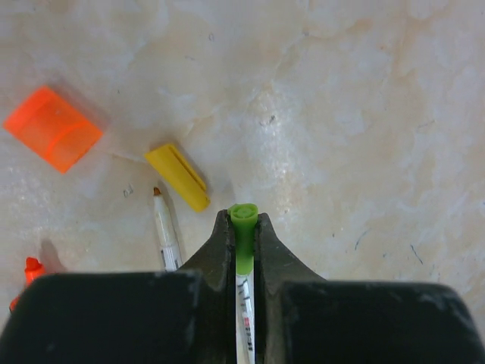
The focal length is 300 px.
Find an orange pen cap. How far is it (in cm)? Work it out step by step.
Pixel: (44, 123)
Edges: (34, 151), (71, 106)
Size in the image = sqrt((71 - 34)**2 + (151 - 106)**2) = 58 px
True size ~ 2.6 cm
Depth = focal length * true size / size in the image = 300 * 2.6 / 58 = 13.4 cm
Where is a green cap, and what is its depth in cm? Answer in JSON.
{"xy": [243, 214], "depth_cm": 12.7}
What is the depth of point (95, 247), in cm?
16.2
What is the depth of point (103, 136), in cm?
14.6
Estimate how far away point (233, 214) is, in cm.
12.8
